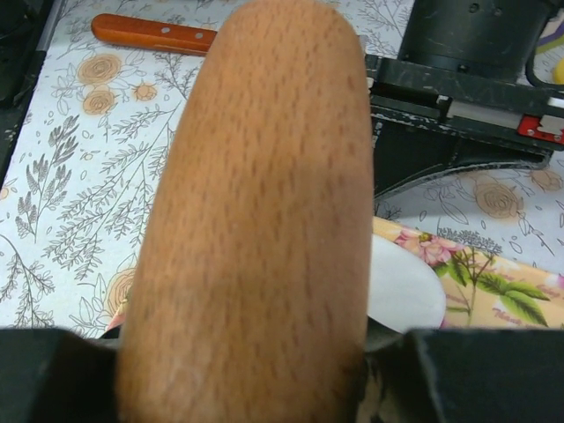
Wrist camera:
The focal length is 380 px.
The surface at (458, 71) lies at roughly 17.3 cm from the camera.
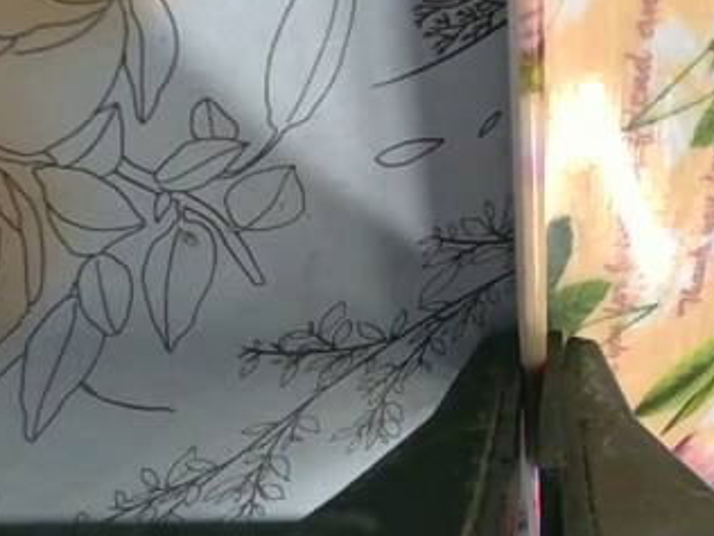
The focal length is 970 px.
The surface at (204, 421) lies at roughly 12.9 cm from the camera.
